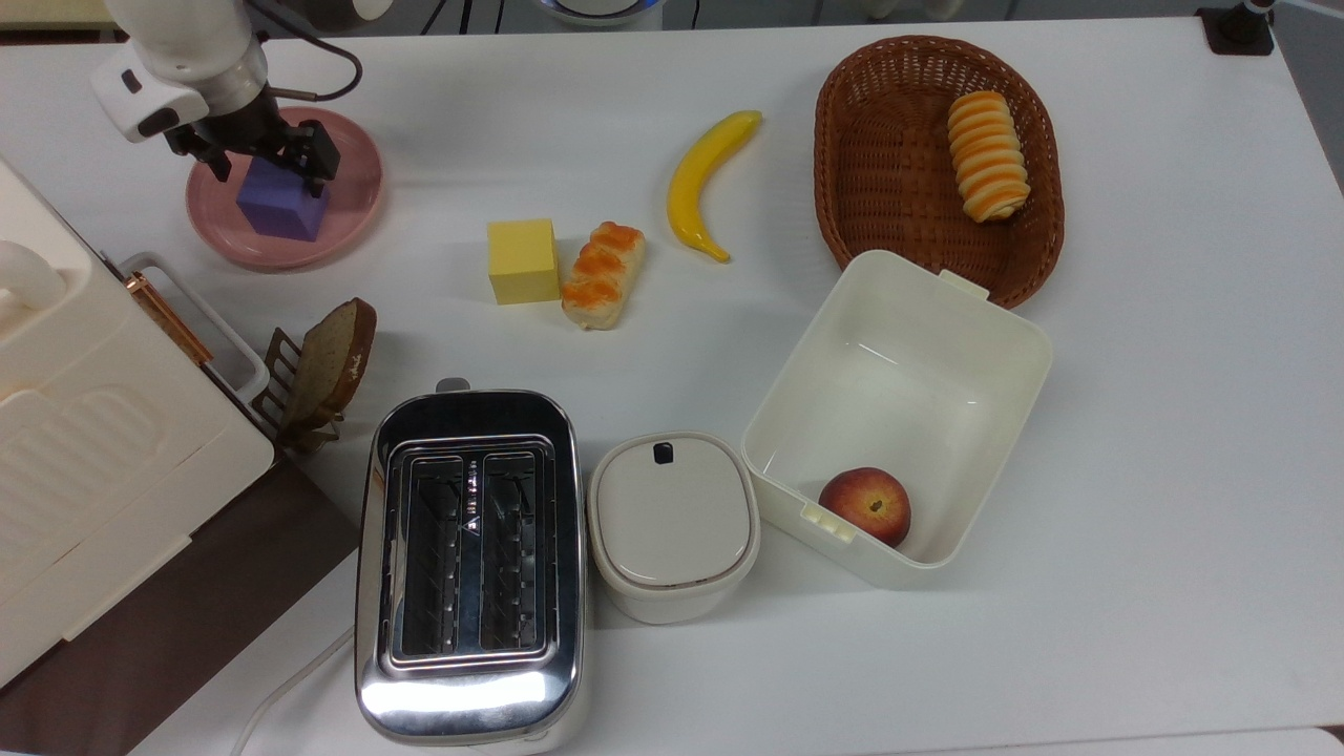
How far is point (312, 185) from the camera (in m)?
0.91
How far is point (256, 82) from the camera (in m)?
0.76
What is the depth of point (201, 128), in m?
0.79
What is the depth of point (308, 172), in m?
0.88
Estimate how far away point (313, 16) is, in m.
0.69
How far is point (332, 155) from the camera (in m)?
0.89
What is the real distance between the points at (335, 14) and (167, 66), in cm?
13.5
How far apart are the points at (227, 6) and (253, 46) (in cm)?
5.4
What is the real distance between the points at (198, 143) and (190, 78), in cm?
18.8
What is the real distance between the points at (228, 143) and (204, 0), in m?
0.17
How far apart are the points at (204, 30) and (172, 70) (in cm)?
5.1
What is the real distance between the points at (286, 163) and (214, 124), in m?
0.09
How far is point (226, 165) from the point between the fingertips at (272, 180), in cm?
4.4
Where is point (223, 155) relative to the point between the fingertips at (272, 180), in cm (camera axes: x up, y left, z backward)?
1.9, 4.0, 1.9
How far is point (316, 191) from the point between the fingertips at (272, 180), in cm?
5.1
